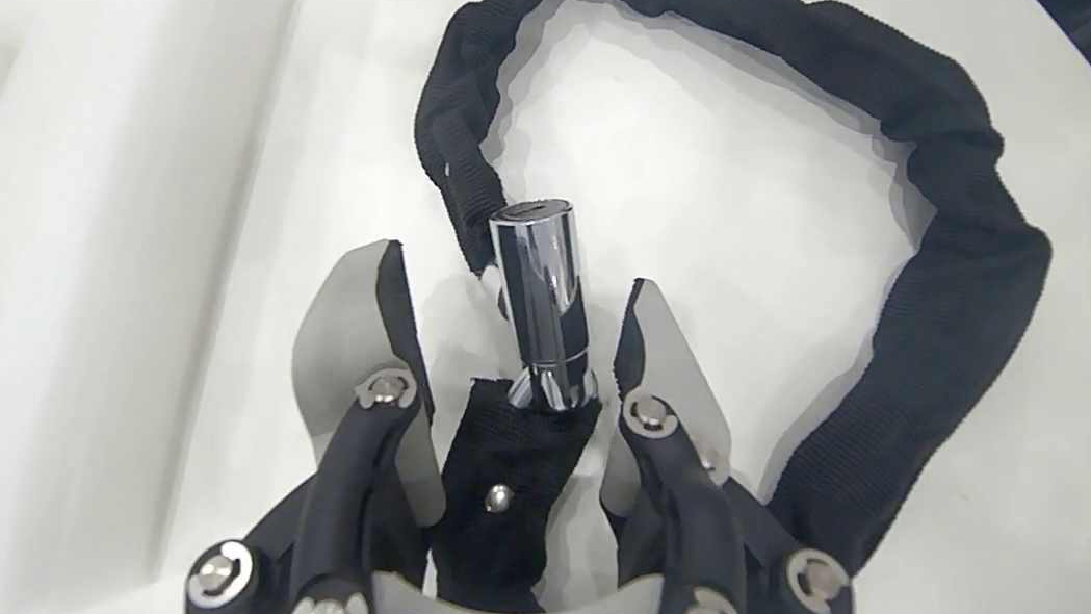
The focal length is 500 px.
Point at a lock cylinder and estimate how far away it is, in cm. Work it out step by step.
Position in the image: (546, 298)
Edges: (504, 310), (584, 301)
Size in pixels = sqrt((584 - 504)^2 + (310 - 301)^2) = 81 px
Physical size: about 1.8 cm
Distance = focal length * physical size / size in pixels = 500 * 1.8 / 81 = 11.1 cm
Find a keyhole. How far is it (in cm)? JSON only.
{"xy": [535, 209], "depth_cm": 11.1}
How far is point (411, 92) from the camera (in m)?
0.171
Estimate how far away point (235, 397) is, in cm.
15.1
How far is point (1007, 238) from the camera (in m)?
0.113
